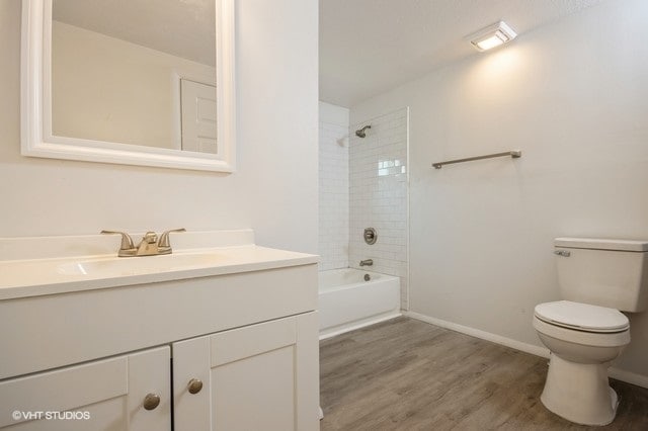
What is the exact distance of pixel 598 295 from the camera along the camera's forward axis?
5.27 feet

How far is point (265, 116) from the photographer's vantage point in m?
1.41

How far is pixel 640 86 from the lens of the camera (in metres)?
1.61

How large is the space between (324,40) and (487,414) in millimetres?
2473

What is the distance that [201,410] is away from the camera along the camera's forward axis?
76 centimetres

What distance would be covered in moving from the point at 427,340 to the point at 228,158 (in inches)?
78.4

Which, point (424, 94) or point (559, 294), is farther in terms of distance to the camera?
point (424, 94)

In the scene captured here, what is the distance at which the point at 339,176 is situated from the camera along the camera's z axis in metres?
3.38

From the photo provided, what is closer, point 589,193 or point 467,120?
point 589,193

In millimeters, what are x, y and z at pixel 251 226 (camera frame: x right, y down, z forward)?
(-339, 50, 1371)

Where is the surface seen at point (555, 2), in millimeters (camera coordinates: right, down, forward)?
(1376, -1267, 1738)

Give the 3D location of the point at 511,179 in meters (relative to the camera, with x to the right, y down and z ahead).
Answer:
(1.36, -0.26, 2.11)

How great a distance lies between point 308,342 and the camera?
95cm

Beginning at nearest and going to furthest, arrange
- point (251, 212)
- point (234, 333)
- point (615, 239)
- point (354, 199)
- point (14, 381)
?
point (14, 381)
point (234, 333)
point (251, 212)
point (615, 239)
point (354, 199)

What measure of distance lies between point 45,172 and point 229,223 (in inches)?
25.0

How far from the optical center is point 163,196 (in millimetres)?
1180

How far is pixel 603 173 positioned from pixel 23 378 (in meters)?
2.58

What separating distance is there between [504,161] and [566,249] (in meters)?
0.73

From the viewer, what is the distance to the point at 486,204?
88.6 inches

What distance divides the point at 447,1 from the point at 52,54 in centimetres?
194

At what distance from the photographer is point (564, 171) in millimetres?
1869

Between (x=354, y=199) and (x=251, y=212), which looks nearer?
(x=251, y=212)

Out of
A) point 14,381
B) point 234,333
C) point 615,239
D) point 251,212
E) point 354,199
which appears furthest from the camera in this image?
point 354,199
